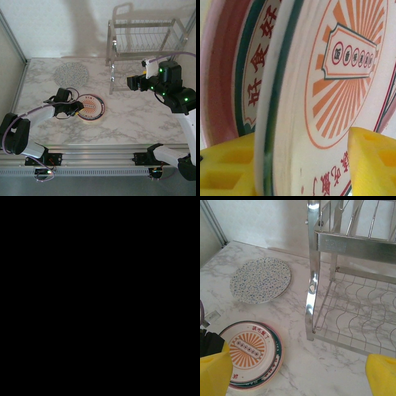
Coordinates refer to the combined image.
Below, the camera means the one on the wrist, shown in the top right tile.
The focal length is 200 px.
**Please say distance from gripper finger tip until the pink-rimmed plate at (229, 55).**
5.4 centimeters.

